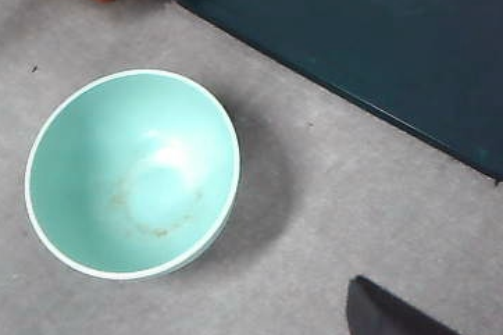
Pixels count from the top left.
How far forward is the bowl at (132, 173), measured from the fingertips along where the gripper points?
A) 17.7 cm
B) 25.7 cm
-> B
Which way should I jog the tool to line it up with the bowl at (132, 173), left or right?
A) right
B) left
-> B
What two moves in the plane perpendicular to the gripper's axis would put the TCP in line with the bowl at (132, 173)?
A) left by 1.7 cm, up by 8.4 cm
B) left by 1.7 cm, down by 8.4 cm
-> B
